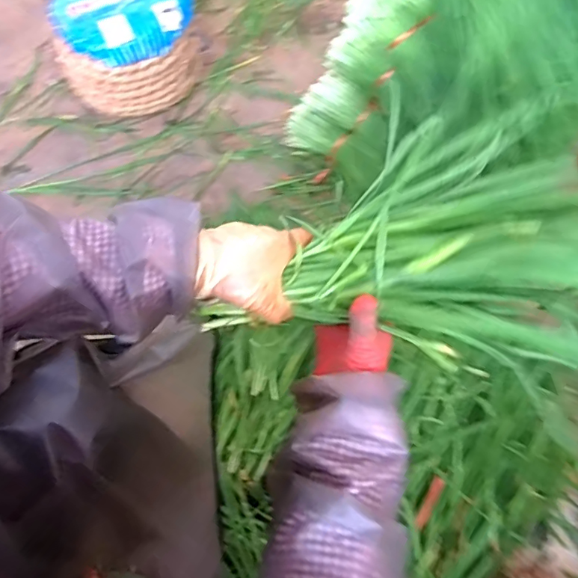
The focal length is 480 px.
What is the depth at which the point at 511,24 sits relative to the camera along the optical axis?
66.1 centimetres

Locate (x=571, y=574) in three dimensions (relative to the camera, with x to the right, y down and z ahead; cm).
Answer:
(42.7, 42.2, 81.9)

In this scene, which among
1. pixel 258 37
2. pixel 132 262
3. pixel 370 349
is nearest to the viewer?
pixel 132 262

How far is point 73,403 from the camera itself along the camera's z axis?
1.240ft

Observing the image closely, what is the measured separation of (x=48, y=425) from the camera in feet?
1.20

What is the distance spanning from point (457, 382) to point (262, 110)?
752 millimetres

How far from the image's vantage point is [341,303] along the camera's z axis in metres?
0.43

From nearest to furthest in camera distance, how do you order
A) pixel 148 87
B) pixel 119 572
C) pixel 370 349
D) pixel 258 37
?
pixel 370 349
pixel 119 572
pixel 148 87
pixel 258 37

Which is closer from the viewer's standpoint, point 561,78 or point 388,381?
point 388,381

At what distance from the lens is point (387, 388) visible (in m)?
0.41

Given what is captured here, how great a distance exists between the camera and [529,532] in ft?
2.64

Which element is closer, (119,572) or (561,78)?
(119,572)

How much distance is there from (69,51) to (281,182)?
530 mm

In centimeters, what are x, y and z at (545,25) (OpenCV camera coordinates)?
(38.9, -40.1, 67.7)

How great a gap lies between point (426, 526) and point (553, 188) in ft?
1.55

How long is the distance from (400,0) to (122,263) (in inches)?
27.49

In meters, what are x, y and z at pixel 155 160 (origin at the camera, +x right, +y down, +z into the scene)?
(-0.312, -0.304, 1.062)

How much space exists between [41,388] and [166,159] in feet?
2.59

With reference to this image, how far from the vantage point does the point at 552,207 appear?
467 mm

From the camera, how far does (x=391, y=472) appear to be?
40.4 cm

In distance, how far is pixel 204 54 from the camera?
1140mm

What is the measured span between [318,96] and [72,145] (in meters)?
0.60

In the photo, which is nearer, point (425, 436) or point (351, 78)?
point (425, 436)
